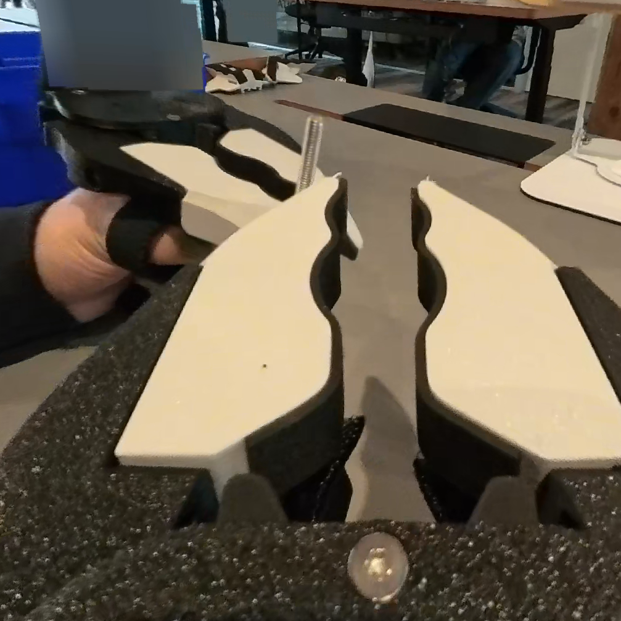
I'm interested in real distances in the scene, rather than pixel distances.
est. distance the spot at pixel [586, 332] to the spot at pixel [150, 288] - 25 cm.
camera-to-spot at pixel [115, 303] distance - 29 cm.
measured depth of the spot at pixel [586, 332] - 8 cm.
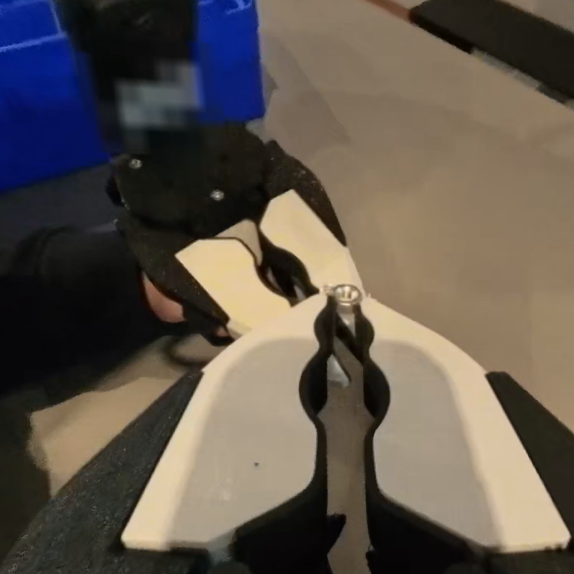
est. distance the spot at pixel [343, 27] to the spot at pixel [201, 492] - 56 cm.
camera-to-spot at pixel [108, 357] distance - 31 cm.
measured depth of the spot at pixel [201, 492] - 7 cm.
